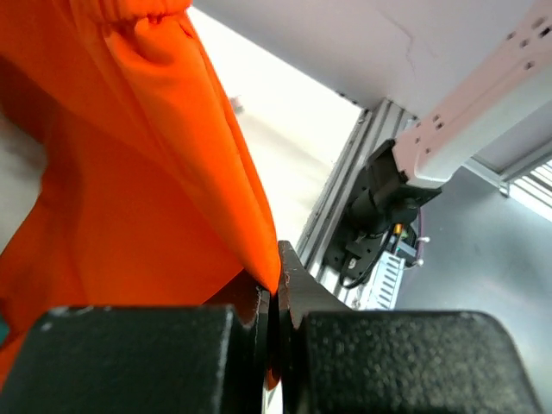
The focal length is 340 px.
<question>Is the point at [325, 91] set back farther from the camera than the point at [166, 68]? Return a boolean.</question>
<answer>True</answer>
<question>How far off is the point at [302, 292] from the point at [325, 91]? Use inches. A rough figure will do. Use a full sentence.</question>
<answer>The distance of the point at [325, 91] from the point at [302, 292] is about 24 inches.</answer>
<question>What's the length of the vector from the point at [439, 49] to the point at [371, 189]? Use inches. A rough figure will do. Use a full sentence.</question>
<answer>From the point at [439, 49] to the point at [371, 189] it is 13 inches.</answer>
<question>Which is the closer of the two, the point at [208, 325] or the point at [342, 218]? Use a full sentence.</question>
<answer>Comparing how far the point at [208, 325] and the point at [342, 218] are from the camera, the nearer is the point at [208, 325].</answer>
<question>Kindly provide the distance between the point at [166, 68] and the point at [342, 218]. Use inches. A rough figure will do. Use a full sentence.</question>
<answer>Taking depth into account, the point at [166, 68] and the point at [342, 218] are 17 inches apart.</answer>
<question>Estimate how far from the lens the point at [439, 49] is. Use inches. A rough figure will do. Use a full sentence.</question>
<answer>Looking through the camera, the point at [439, 49] is about 23 inches away.</answer>
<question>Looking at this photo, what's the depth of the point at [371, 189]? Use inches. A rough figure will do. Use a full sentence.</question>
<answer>The distance between the camera and the point at [371, 189] comes out to 16 inches.</answer>
